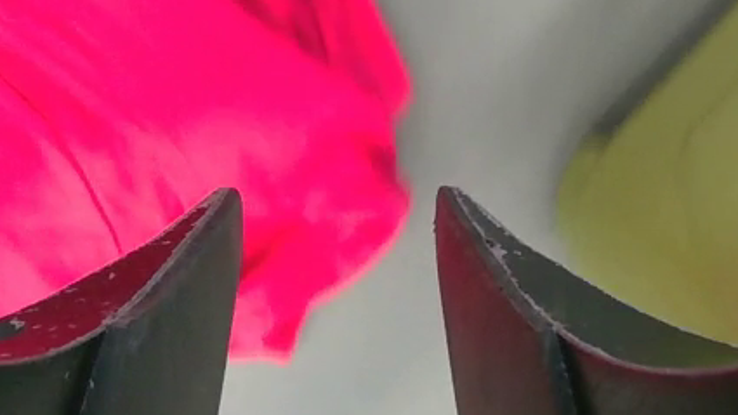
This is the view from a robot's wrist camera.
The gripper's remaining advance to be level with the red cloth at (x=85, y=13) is 8.3 centimetres.
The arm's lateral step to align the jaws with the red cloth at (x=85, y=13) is 8.2 centimetres left.
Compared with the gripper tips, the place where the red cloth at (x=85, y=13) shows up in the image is higher.
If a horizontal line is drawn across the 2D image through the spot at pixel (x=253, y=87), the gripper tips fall below it.
